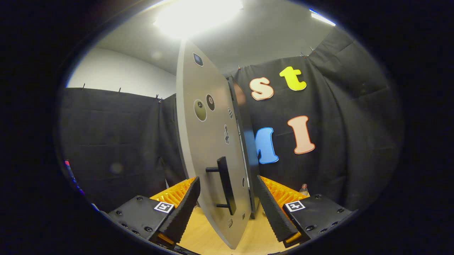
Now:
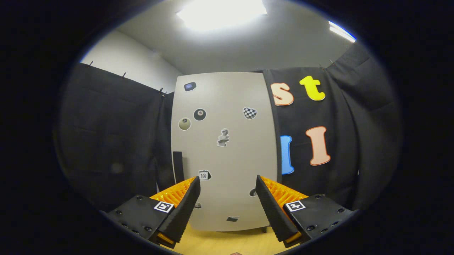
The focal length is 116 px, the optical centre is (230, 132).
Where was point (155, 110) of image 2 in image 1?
[151, 116]
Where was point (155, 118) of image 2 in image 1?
[152, 124]
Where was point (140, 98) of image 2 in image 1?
[135, 108]
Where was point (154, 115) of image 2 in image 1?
[152, 121]
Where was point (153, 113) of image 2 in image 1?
[149, 119]
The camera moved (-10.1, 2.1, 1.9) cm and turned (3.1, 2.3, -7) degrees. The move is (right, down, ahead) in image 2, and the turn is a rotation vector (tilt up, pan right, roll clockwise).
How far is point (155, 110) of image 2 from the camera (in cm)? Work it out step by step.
In image 1: (151, 116)
Lens distortion: too large to triangulate
Estimated depth: about 111.3 cm
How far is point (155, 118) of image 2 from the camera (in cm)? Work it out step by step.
In image 1: (152, 124)
Lens distortion: too large to triangulate
Estimated depth: about 109.5 cm
